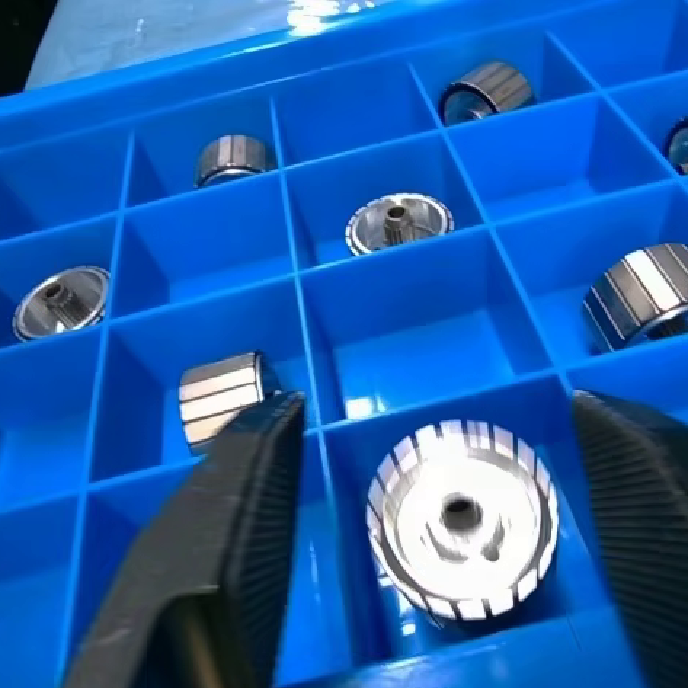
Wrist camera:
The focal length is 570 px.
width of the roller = 0.04 m
